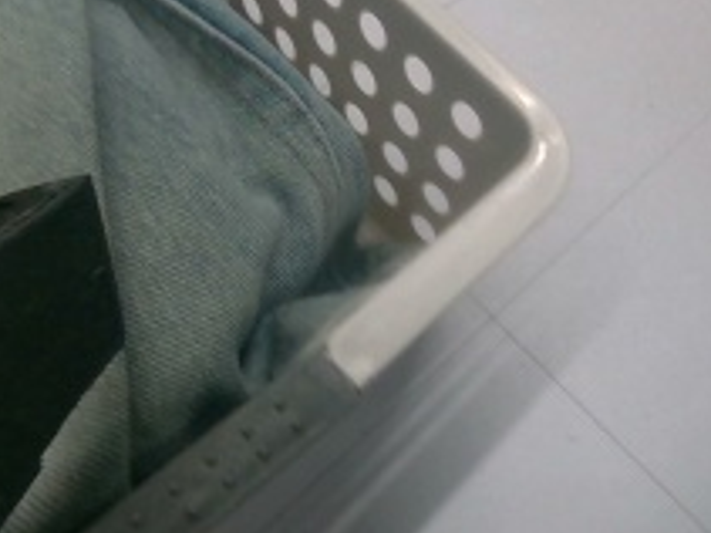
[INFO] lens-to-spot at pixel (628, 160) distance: 0.235 m
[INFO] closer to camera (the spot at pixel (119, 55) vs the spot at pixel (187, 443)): the spot at pixel (187, 443)
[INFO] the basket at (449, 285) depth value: 0.123 m
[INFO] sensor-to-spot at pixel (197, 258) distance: 0.125 m
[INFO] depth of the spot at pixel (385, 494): 0.189 m
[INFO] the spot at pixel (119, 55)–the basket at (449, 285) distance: 0.076 m
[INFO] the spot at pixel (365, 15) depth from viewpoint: 0.160 m
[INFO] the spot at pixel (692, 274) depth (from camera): 0.219 m
